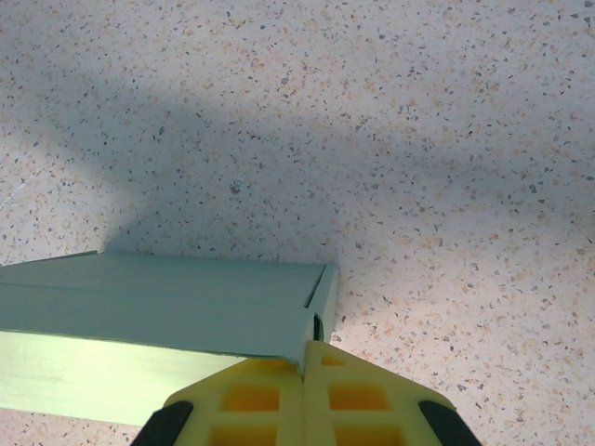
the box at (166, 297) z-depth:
5.0 in.
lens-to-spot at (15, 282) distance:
5.6 in.
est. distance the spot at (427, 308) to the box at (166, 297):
5.5 in.
